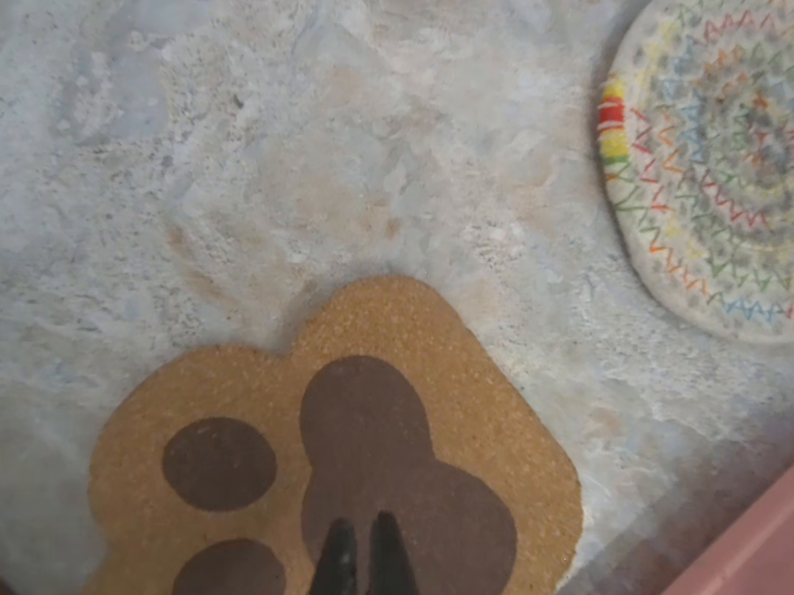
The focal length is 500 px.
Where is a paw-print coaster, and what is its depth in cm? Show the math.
Position in the image: (486, 420)
Opposite edges: (89, 484), (579, 484)
Apparent span = 579 - 89 = 490 px
Real span: about 11.5 cm
Distance from the camera = focal length * real span / apparent span = 500 * 11.5 / 490 = 11.7 cm
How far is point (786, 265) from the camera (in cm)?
14.2
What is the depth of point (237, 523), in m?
0.111
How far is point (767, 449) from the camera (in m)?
0.143
